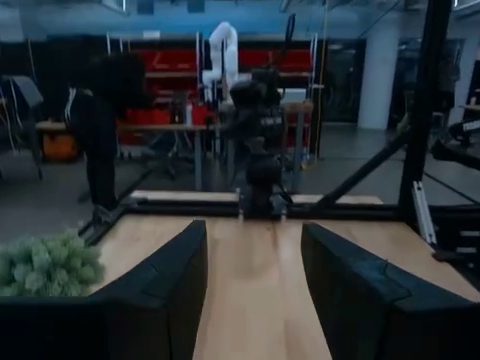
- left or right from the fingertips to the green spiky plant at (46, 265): left
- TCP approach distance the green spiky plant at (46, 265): 242mm
